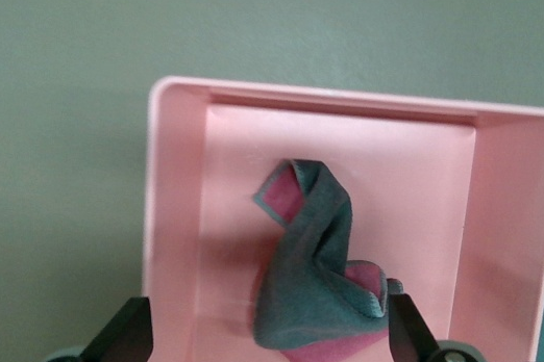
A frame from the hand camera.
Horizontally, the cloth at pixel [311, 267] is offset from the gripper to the right.
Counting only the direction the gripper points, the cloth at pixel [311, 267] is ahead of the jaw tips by 133 millimeters.
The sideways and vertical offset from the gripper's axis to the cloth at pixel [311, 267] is 22 millimeters to the right and 41 millimeters down.
